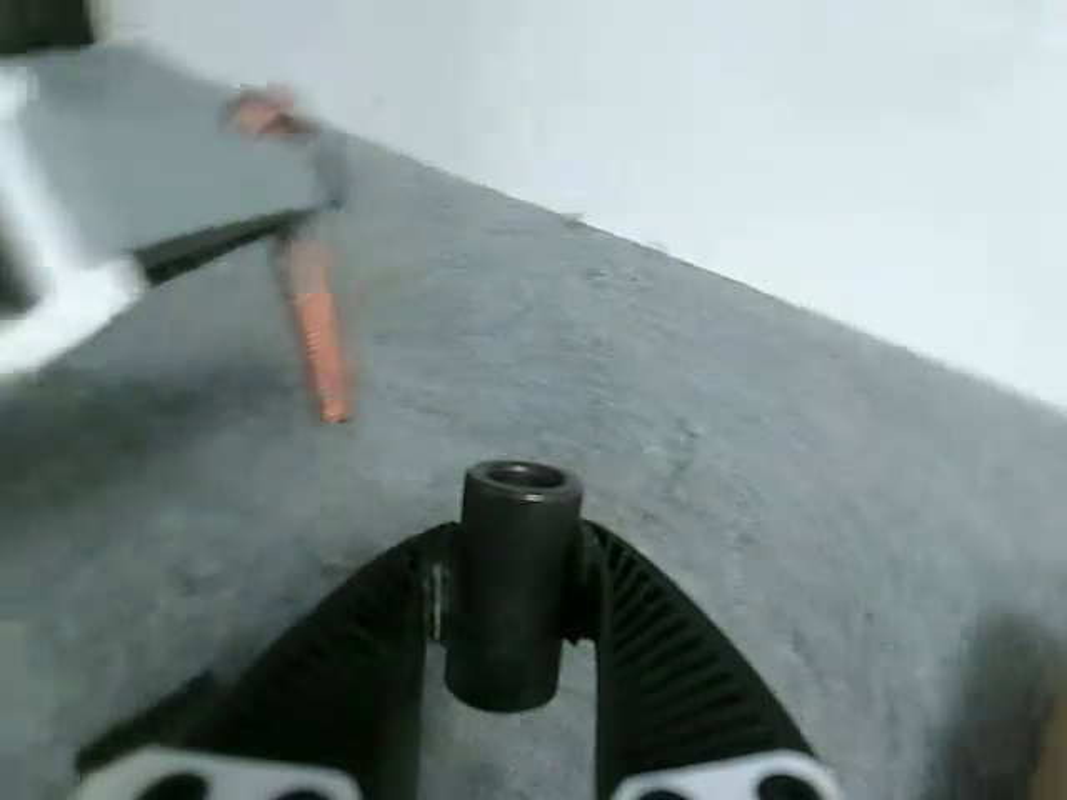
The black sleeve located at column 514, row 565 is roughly 2 centimeters across.
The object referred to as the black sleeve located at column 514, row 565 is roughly 4 centimeters long.
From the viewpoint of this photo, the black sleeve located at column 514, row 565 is 12 centimeters away.
